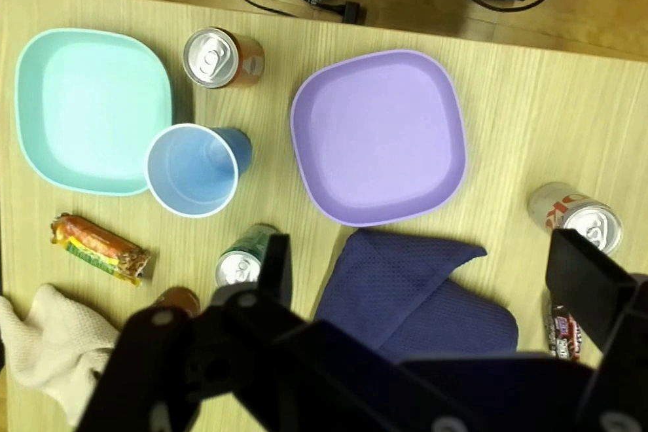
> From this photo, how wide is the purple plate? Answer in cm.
18.4
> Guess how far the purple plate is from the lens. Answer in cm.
54.7
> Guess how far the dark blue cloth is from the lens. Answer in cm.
54.5
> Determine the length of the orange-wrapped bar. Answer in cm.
12.4
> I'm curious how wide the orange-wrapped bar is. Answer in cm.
4.7
